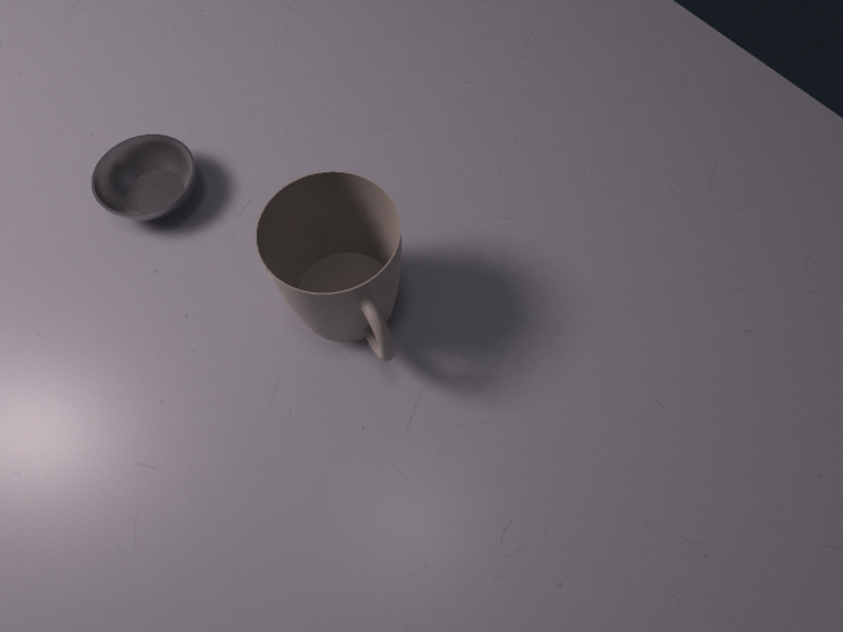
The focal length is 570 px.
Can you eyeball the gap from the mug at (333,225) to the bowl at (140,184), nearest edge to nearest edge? 0.113 m
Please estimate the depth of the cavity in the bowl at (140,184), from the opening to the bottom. 0.025 m
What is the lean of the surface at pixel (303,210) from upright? 3 deg
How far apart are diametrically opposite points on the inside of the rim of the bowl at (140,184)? 0.081 m
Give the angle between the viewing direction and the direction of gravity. 24 deg
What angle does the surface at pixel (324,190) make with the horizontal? 88 deg
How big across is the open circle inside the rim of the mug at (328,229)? 0.093 m
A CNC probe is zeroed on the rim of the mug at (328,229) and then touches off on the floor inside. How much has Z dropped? 0.094 m
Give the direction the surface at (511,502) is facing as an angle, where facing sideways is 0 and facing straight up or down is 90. 90 deg
